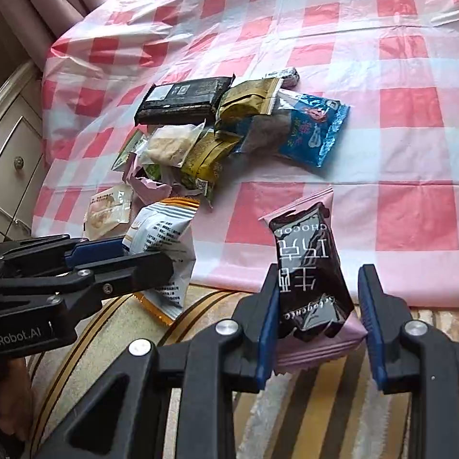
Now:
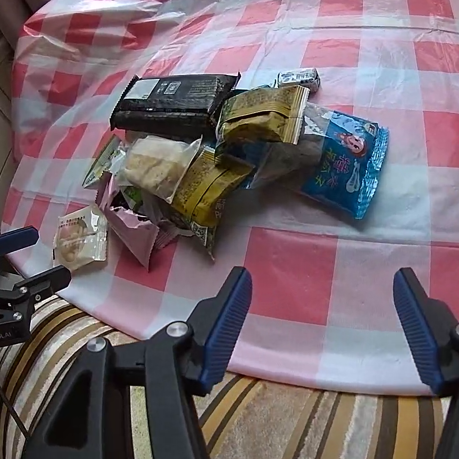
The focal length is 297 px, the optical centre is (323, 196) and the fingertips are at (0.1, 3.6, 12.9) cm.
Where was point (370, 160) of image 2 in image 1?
[331, 126]
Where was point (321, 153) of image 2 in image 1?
[290, 122]
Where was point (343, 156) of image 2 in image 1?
[305, 121]
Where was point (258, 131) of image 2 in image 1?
[243, 109]
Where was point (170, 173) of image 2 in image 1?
[181, 146]
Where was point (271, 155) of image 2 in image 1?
[254, 127]
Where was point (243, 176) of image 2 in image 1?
[234, 143]
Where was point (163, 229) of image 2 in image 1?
[175, 190]
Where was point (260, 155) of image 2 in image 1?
[247, 128]
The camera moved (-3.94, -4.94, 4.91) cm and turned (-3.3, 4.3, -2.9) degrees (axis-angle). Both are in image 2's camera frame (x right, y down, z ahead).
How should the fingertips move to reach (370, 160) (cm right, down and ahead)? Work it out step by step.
In image 1: (331, 126)
Lens distortion: small
Without the rotation = (331, 126) rotated by (3.3, -4.3, 2.9) degrees = (313, 108)
Shift in x = 313 − 370 = -57 px
Pixels from centre = 313 − 323 = -10 px
Depth = (focal length × move right − pixels from centre × move ahead) ÷ shift = (297 × (-3.94) − (-10) × 4.91) ÷ (-57) = (-1170.18 − (-49.1)) ÷ (-57) = -1121.08 ÷ (-57) = 19.7 cm
Right of the camera = (x − centre x) × depth ÷ focal length = (370 − 323) × 19.7 ÷ 297 = 3.1 cm
Down from the camera = (y − centre y) × depth ÷ focal length = (160 − 196) × 19.7 ÷ 297 = -2.4 cm
Offset = (right, down, depth) − fingertips = (3.1, -2.4, 19.7) − (0.1, 3.6, 12.9) = (3.0, -6.0, 6.8) cm
Between the fingers? no
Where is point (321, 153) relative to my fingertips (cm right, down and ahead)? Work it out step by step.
In image 1: (290, 122)
Lens distortion: small
Without the rotation = (290, 122) rotated by (3.3, -4.3, 2.9) degrees = (271, 100)
Shift in y = 100 − 153 = -53 px
Pixels from centre = 100 − 196 = -96 px
Depth = (focal length × move down − pixels from centre × move ahead) ÷ shift = (297 × (-4.94) − (-96) × 4.91) ÷ (-53) = (-1467.18 − (-471.36)) ÷ (-53) = -995.82 ÷ (-53) = 18.8 cm
Right of the camera = (x − centre x) × depth ÷ focal length = (321 − 323) × 18.8 ÷ 297 = -0.1 cm
Down from the camera = (y − centre y) × depth ÷ focal length = (153 − 196) × 18.8 ÷ 297 = -2.7 cm
Offset = (right, down, depth) − fingertips = (-0.1, -2.7, 18.8) − (0.1, 3.6, 12.9) = (-0.2, -6.3, 5.9) cm
Between the fingers? no
